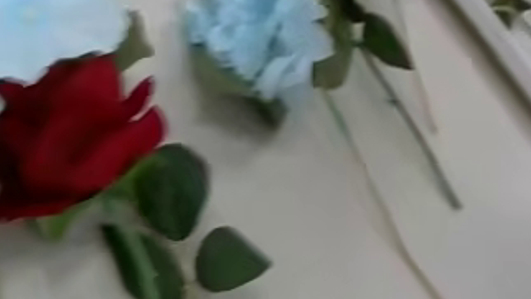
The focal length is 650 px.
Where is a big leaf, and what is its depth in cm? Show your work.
Location: (225, 258)
Edges: (206, 288), (246, 241)
Size in the image = √((246 - 206)² + (288 - 241)²) = 62 px
Real size ≈ 3.0 cm
Distance from the camera = focal length · real size / size in the image = 650 · 3.0 / 62 = 31.5 cm
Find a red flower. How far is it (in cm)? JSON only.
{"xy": [68, 136], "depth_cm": 27.6}
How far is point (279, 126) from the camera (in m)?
0.458
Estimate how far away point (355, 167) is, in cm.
49.1
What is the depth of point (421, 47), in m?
0.670
